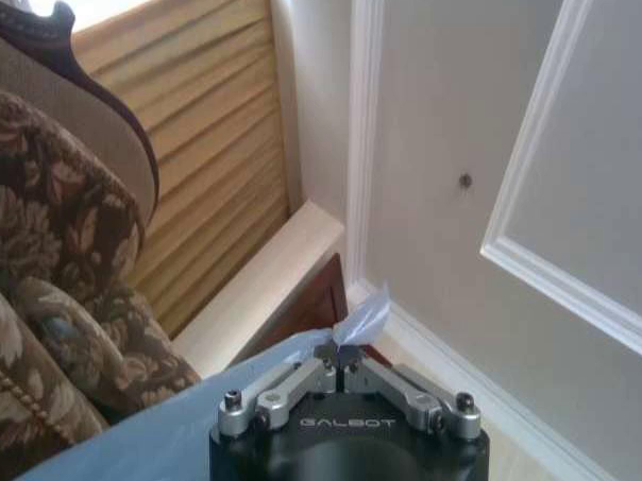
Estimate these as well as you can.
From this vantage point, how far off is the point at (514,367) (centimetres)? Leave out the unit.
270
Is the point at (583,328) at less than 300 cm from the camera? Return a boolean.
true
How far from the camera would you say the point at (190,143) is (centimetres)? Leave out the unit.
252
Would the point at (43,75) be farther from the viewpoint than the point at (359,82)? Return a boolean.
false
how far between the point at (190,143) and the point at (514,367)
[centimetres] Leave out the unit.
279
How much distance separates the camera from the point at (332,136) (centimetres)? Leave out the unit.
268
